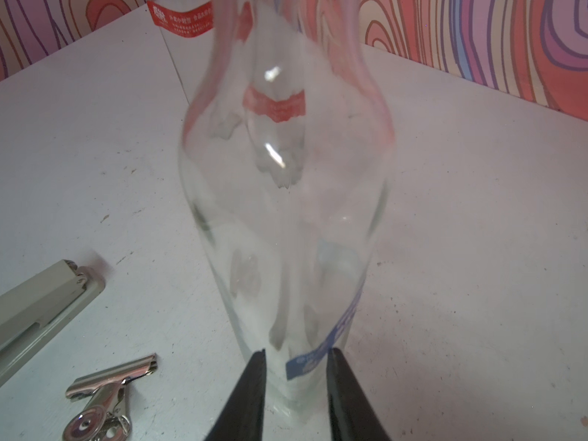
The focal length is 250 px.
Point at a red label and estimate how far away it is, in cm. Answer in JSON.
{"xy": [191, 23], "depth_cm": 24.3}
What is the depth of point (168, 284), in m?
0.245
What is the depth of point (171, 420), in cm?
19.3
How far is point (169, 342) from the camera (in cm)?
22.0
